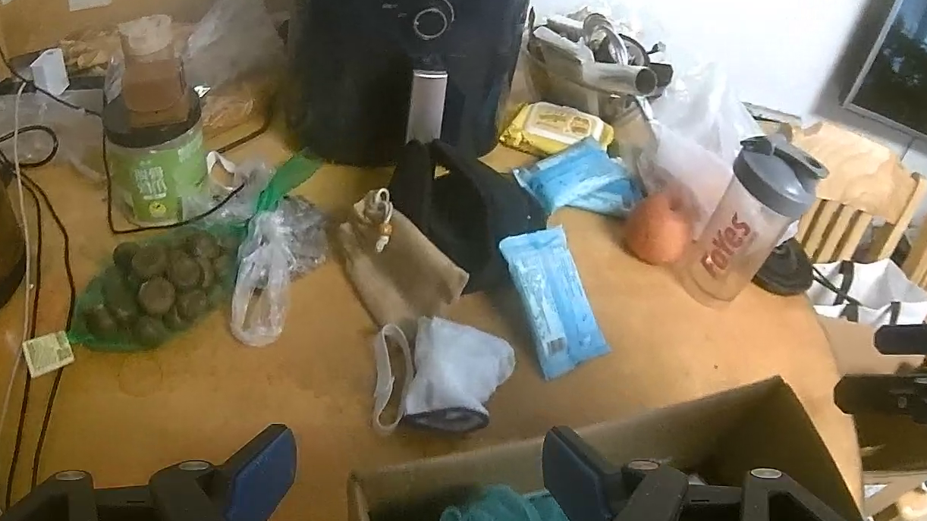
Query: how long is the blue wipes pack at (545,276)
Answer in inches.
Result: My estimate is 4.7 in.
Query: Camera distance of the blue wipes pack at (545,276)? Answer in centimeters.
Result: Maybe 47.0 cm.
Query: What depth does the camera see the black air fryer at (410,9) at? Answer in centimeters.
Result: 45.4 cm, roughly.
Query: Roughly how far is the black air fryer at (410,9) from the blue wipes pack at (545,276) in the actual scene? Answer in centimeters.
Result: 26.6 cm
